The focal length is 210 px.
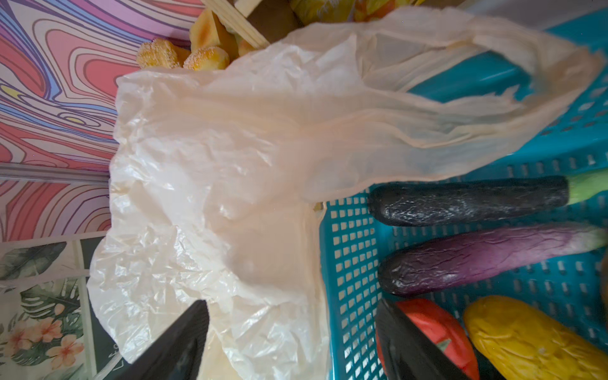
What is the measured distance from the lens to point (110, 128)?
0.583 m

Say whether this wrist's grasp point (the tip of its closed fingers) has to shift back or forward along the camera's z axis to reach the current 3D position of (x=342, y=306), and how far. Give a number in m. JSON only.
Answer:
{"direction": "forward", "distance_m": 0.085}

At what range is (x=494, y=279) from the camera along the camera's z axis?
18.7 cm

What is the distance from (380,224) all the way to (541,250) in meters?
0.118

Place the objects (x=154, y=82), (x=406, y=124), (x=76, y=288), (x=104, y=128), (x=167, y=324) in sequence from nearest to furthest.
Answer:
(x=406, y=124) → (x=154, y=82) → (x=167, y=324) → (x=76, y=288) → (x=104, y=128)

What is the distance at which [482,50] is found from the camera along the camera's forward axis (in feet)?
0.375

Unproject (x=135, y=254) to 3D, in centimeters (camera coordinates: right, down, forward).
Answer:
(-12.5, 4.9, 17.1)

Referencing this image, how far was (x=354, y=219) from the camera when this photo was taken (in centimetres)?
20.8

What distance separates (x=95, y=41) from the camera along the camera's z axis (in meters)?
0.390

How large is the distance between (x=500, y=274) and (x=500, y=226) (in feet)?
0.130

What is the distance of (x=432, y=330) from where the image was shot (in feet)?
0.535

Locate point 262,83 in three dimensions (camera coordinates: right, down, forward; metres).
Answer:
(-0.019, -0.062, 0.132)

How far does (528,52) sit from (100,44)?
1.924 feet

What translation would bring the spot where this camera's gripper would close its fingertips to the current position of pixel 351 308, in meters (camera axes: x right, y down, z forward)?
(0.054, 0.049, 0.093)

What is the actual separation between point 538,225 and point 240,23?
265 millimetres

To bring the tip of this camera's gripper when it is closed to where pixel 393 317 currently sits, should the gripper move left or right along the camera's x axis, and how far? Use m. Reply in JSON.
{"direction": "right", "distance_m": 0.038}

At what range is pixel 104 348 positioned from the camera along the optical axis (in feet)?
1.209

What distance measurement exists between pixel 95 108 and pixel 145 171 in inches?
22.05

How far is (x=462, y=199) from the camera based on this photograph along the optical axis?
0.177 meters

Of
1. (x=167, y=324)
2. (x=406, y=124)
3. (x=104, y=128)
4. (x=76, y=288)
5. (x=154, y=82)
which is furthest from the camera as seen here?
(x=104, y=128)

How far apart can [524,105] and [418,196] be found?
0.106 metres

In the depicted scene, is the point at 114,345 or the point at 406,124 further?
the point at 114,345

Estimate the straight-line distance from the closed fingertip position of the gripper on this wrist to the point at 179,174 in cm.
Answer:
9.9

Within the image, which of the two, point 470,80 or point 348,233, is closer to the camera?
point 470,80

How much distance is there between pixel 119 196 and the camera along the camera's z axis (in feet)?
0.500

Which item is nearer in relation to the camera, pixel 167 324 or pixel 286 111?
pixel 286 111

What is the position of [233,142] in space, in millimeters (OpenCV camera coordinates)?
(-35, -26, 127)
